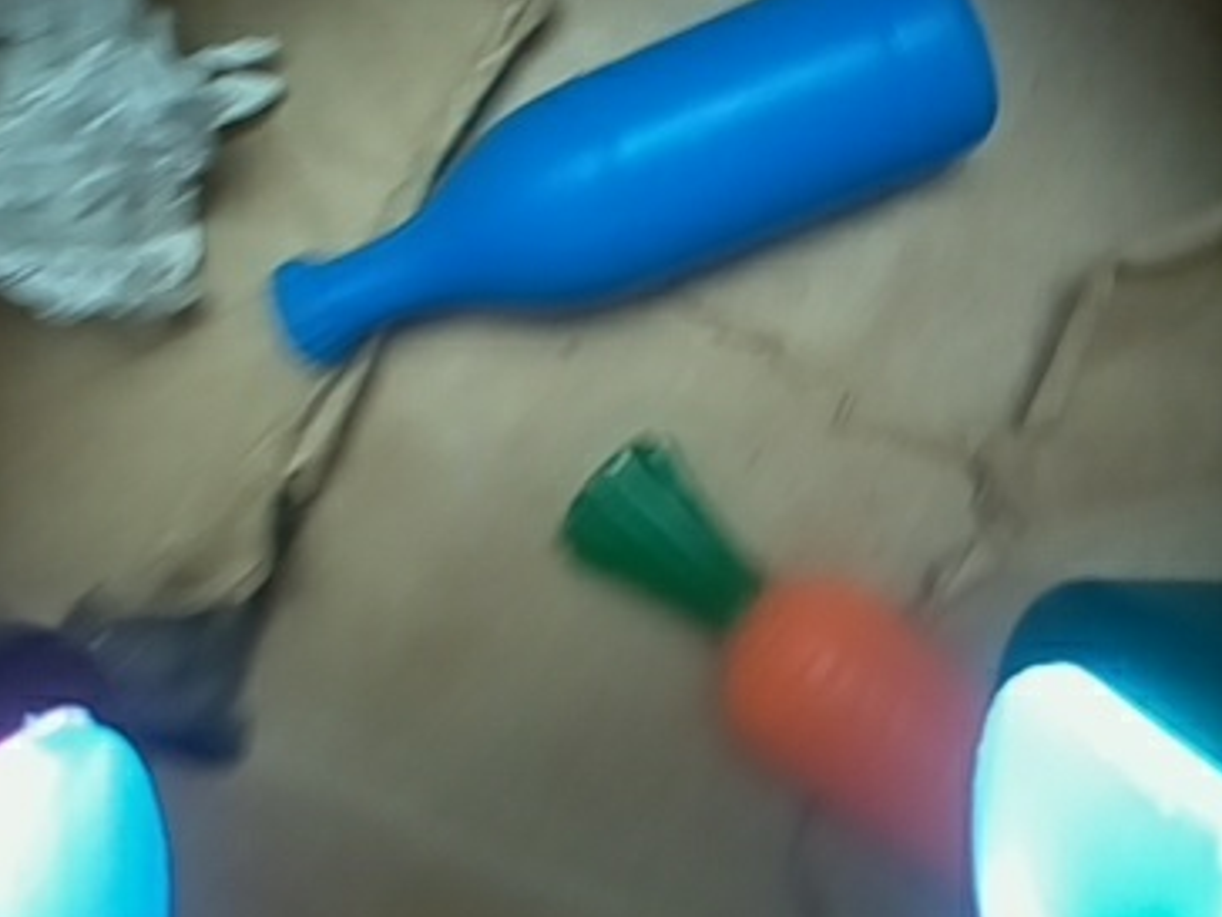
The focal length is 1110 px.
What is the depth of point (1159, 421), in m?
0.17
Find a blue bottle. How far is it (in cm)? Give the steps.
Location: (659, 159)
Edge pixels: (282, 333), (981, 29)
Size in the image = √((981 - 282)² + (333 - 29)²) = 762 px
Actual size ≈ 11.0 cm
Depth = focal length · actual size / size in the image = 1110 · 11.0 / 762 = 16.0 cm
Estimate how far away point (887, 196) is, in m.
0.18
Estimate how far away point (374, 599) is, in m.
0.19
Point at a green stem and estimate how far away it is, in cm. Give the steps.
Location: (656, 532)
Edge pixels: (627, 586), (707, 506)
Size in the image = √((707 - 627)² + (586 - 506)²) = 113 px
Actual size ≈ 1.8 cm
Depth = focal length · actual size / size in the image = 1110 · 1.8 / 113 = 17.7 cm
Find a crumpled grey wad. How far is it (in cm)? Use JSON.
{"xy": [38, 142], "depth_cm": 16.1}
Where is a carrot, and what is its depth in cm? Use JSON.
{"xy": [837, 703], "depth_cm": 16.0}
